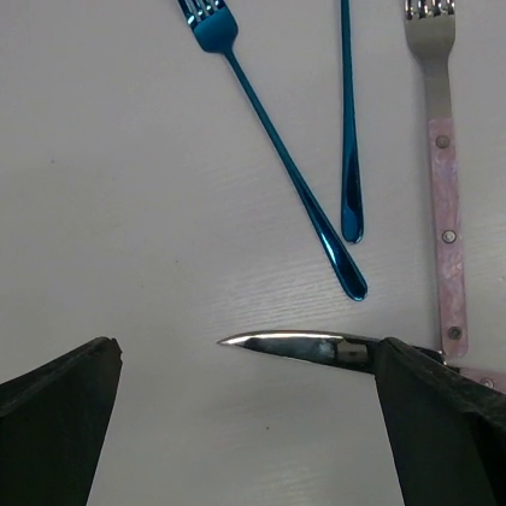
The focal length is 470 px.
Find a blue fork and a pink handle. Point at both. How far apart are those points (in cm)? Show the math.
Blue fork: pixel (212, 19), depth ≈ 25.7 cm
Pink handle: pixel (449, 278), depth ≈ 22.6 cm
Difference in the image plane ≈ 18.5 cm
Depth difference = 25.7 − 22.6 = 3.1 cm
Total distance = √(difference in the image plane² + depth difference²) = √(18.5² + 3.1²) = 18.8 cm
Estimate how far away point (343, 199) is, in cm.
24.1
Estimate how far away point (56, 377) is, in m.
0.109
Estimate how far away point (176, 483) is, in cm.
25.1
